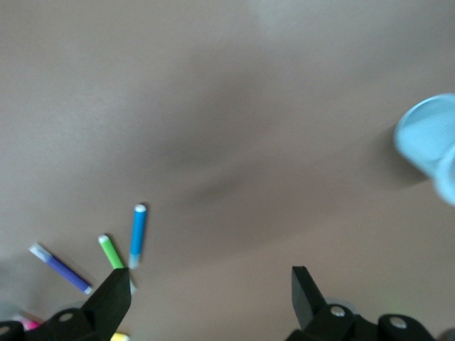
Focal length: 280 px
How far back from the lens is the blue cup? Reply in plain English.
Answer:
The blue cup lies at roughly 286 mm from the camera.
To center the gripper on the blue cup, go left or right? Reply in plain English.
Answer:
The blue cup is positioned to the gripper's right.
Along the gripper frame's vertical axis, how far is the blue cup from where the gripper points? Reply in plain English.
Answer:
In tool coordinates, the vertical delta from the gripper's pointing axis to the blue cup is 89 mm up.
